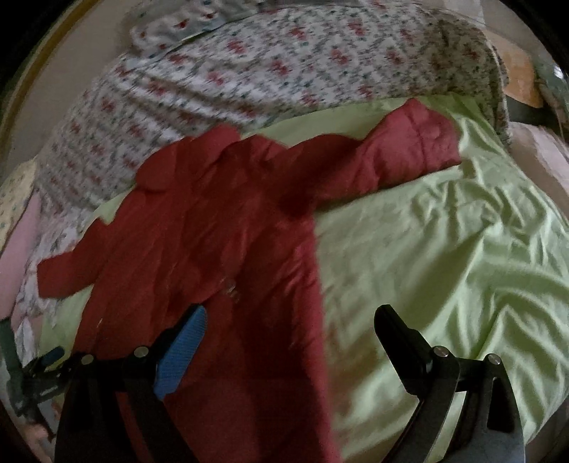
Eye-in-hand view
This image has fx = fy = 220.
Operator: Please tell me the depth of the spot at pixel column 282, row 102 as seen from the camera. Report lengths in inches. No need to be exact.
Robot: 17 in
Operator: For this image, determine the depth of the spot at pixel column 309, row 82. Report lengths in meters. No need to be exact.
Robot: 0.40 m
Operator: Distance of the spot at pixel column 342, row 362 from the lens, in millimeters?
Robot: 167 mm
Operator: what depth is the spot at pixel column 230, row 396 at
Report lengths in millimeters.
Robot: 152 mm
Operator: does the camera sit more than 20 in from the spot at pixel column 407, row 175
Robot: No
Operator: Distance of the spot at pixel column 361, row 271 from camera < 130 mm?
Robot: No
